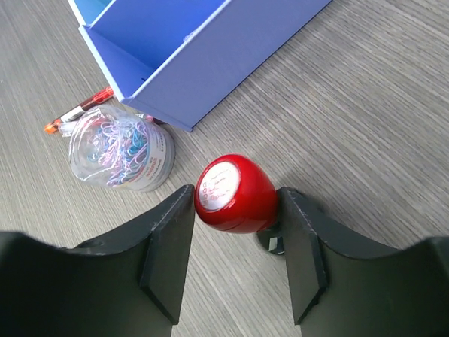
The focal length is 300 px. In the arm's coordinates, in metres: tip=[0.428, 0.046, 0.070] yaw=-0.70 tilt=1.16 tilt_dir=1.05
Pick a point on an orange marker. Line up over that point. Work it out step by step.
Orange marker: at (106, 93)
Where the gripper would land: (236, 194)
Gap right in the picture: about -0.161 m
Gap up in the picture: about 0.110 m
Picture right, in the arm's axes = (cos(yaw), sin(yaw)) = (cos(-0.70), sin(-0.70)) = (0.765, -0.644)
Picture up, in the arm's axes = (-sin(yaw), cos(yaw)) = (0.644, 0.765)
Move = gap right * picture right + gap up * picture up = -0.161 * (0.765, -0.644) + 0.110 * (0.644, 0.765) = (-0.052, 0.188) m
Goal = tip + move = (0.428, 0.046) + (-0.052, 0.188) = (0.376, 0.234) m
Distance to move = sqrt((-0.052)^2 + 0.188^2) = 0.195 m
Lined up to begin with (within 0.02 m)? 0.195 >= 0.02, so no
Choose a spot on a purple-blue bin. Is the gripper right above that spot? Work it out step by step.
Purple-blue bin: at (159, 56)
Where the gripper would land: (236, 194)
Gap right in the picture: about -0.092 m
Gap up in the picture: about 0.128 m
Picture right, in the arm's axes = (cos(yaw), sin(yaw)) = (cos(-0.70), sin(-0.70)) = (0.765, -0.644)
Picture up, in the arm's axes = (-sin(yaw), cos(yaw)) = (0.644, 0.765)
Move = gap right * picture right + gap up * picture up = -0.092 * (0.765, -0.644) + 0.128 * (0.644, 0.765) = (0.012, 0.157) m
Goal = tip + move = (0.428, 0.046) + (0.012, 0.157) = (0.440, 0.203) m
Distance to move = sqrt(0.012^2 + 0.157^2) = 0.157 m
Lined up (within 0.02 m)? 0.157 >= 0.02, so no
